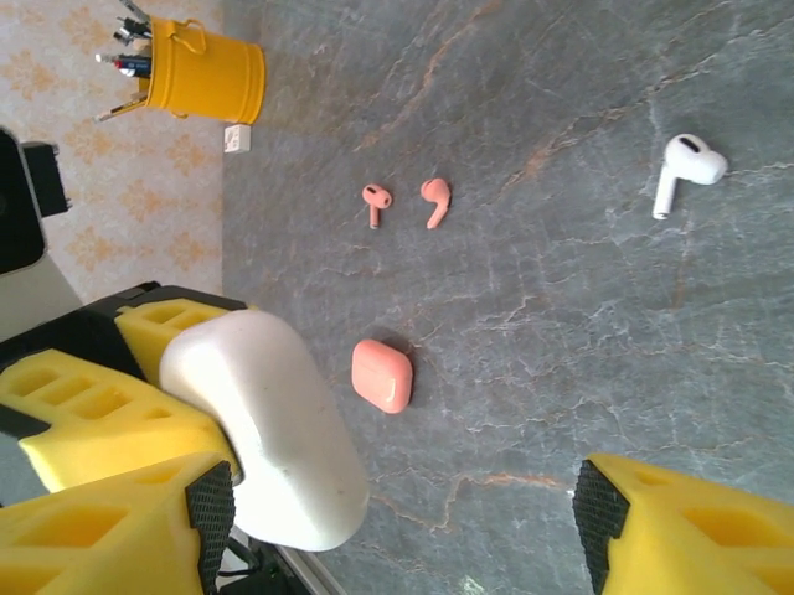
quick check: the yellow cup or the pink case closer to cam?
the pink case
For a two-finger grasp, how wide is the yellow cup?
11.6 cm
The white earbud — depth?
18.3 cm
